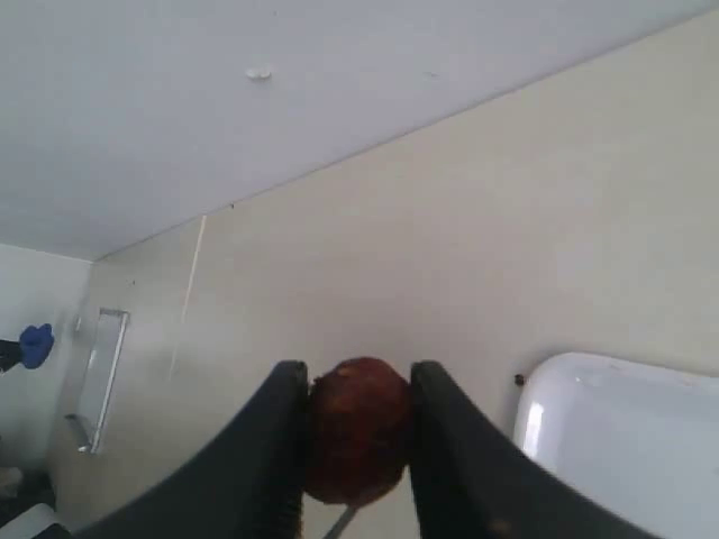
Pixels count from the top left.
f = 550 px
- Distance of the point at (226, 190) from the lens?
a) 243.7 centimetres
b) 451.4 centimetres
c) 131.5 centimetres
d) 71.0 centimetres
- d)
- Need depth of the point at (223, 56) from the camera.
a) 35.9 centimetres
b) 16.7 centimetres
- a)
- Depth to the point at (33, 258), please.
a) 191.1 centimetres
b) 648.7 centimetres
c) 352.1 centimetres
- a)
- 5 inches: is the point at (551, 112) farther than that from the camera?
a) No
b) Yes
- b)
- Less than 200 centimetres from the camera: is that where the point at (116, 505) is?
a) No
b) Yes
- b)
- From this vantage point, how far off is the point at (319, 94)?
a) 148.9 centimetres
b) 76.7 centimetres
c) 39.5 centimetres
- c)
